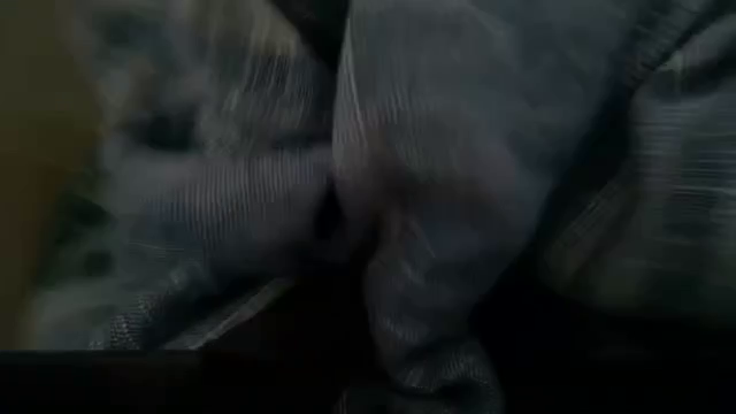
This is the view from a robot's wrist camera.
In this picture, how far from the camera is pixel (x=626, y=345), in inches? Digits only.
2.3
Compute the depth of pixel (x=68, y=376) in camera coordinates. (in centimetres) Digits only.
3.5
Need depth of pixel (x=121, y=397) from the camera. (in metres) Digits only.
0.036
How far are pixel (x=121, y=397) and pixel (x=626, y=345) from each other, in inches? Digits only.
2.7
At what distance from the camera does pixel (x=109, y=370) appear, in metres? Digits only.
0.035
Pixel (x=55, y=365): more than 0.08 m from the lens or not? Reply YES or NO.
NO
